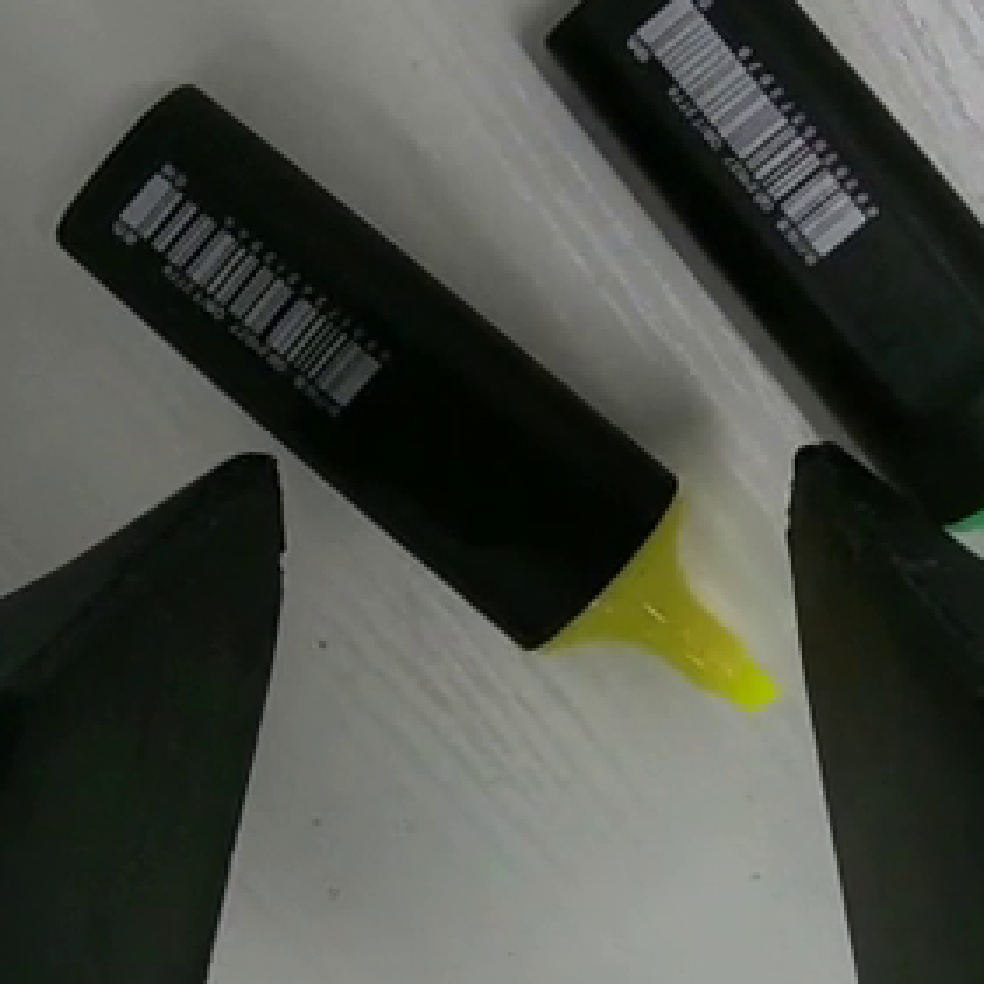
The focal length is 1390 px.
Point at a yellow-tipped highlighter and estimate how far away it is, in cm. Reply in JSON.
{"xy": [292, 306], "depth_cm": 15.2}
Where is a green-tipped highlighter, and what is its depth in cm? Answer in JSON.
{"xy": [877, 281], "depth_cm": 15.3}
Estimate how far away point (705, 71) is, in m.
0.148
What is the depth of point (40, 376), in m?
0.165
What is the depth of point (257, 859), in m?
0.181
